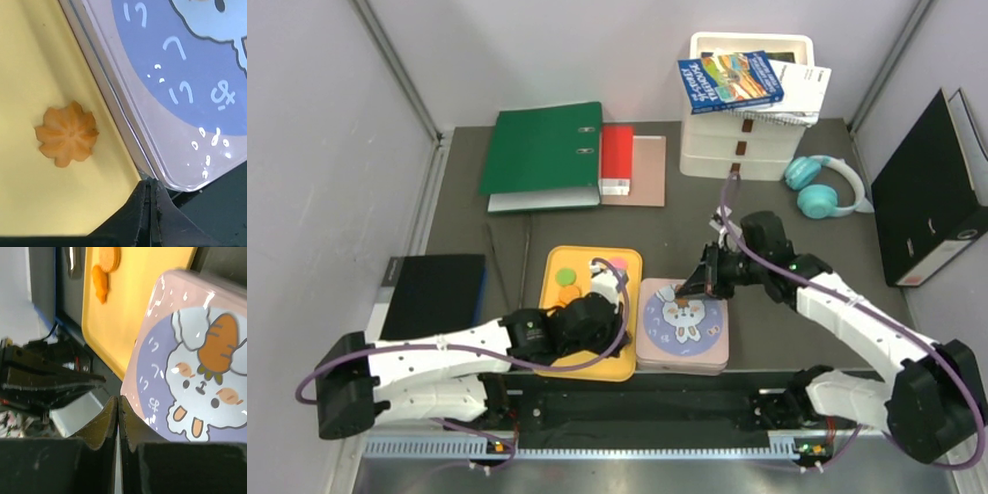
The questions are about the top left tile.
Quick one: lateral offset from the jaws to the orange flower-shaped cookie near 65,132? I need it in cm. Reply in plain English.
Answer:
Approximately 5.8cm left.
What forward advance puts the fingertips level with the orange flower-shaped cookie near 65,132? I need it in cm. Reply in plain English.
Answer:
About 5.4cm along the axis.
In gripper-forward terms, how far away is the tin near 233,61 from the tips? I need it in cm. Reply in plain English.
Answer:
About 7.7cm.
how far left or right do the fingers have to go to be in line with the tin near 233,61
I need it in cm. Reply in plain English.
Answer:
For the tin near 233,61: 5.2cm right.
